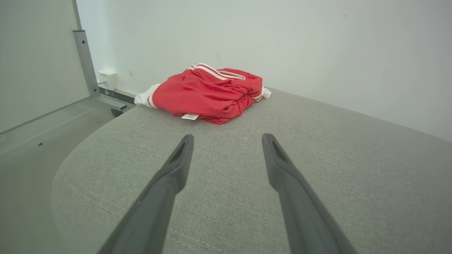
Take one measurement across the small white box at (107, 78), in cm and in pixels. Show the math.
Real size ≈ 10.4 cm
Edges: (106, 69), (109, 89)
Size in the image = sqrt((109 - 106)^2 + (89 - 69)^2) = 20 px
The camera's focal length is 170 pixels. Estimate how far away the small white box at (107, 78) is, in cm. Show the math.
Distance from the camera = focal length * real size / size in the image = 170 * 10.4 / 20 = 88.4 cm
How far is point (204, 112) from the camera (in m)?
0.285
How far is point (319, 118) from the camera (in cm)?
37.0
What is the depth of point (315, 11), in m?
0.544
